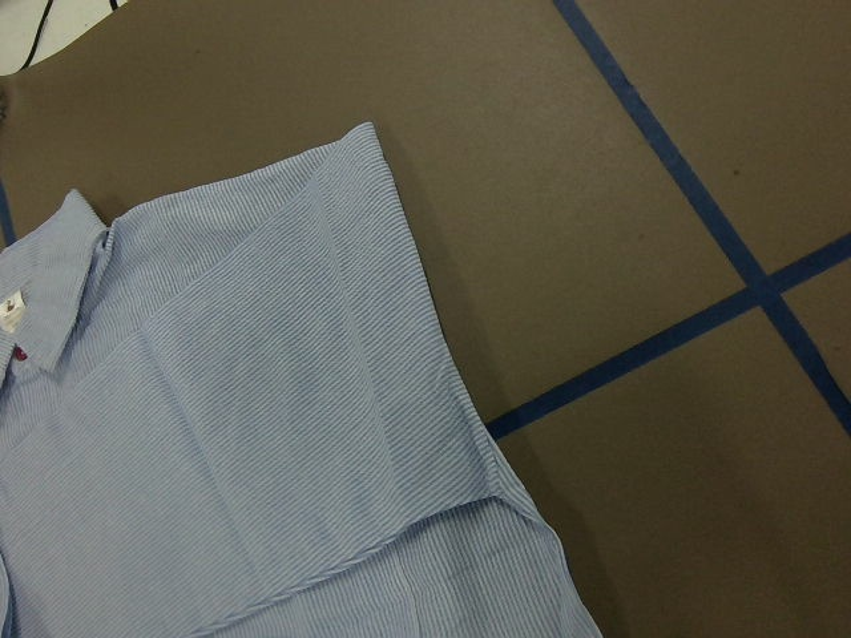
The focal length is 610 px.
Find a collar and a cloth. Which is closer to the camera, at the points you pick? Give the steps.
Collar: at (45, 265), depth ~ 41.8 cm
Cloth: at (249, 451), depth ~ 34.4 cm
Depths: 34.4 < 41.8
Closer to the camera: cloth
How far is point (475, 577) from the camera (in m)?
0.298
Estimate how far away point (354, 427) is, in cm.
32.6
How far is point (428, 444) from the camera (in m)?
0.307
